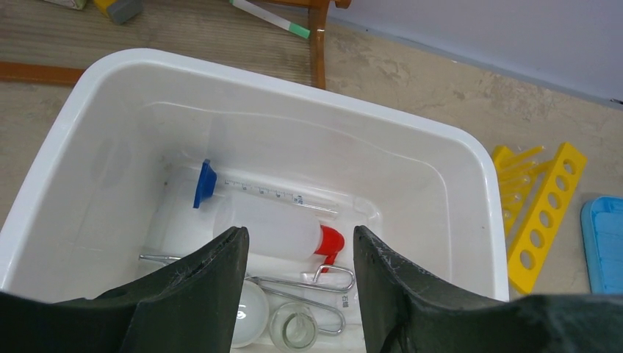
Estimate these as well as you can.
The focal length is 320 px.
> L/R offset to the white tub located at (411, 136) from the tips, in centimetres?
9.1 cm right
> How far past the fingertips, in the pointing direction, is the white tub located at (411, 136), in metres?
0.131 m
